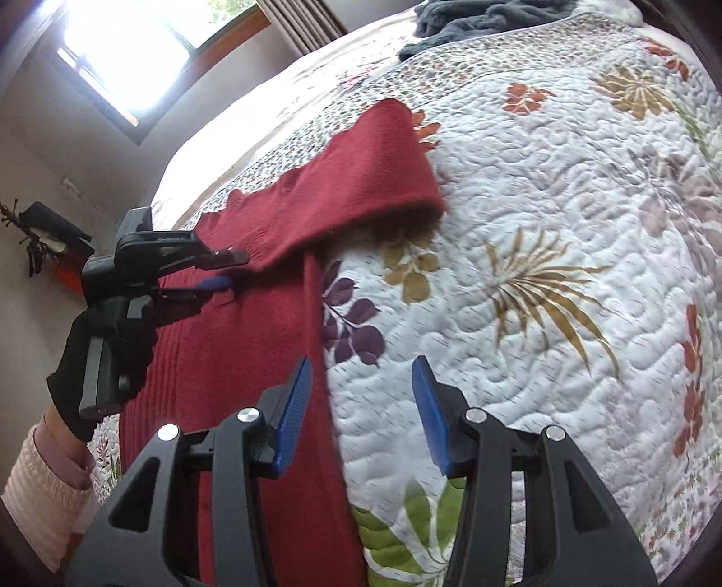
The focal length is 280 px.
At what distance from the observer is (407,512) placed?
0.400 feet

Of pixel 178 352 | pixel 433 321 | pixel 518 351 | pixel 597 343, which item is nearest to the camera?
pixel 597 343

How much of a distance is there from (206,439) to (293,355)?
0.470 feet

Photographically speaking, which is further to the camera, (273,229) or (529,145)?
(273,229)

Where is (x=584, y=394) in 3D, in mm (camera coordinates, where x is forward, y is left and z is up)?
(101, -114, -50)

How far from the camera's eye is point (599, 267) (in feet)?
0.391

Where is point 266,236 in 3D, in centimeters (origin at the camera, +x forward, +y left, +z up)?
(30.9, 11.2, 7.1)

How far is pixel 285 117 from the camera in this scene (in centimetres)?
53.9

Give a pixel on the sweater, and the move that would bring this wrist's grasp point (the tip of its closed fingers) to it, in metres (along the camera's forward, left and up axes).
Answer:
(253,361), offset (0.105, 0.100, -0.022)

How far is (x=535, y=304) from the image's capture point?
0.137 meters

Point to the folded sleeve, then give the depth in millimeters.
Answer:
(374,166), 201 millimeters

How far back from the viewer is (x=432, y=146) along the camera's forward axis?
242mm

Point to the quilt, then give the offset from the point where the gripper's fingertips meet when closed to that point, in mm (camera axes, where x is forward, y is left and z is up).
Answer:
[541, 270], offset (11, -106, 52)

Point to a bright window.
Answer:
(126, 49)

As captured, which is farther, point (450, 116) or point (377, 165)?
point (450, 116)

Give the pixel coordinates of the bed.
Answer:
[481,90]

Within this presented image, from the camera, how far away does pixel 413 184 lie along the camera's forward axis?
0.194 meters

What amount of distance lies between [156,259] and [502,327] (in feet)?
0.899

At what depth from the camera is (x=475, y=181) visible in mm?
196

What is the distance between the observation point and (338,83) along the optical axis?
1.582ft

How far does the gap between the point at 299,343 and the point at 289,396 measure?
0.122 meters

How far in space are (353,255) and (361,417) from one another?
0.117 m
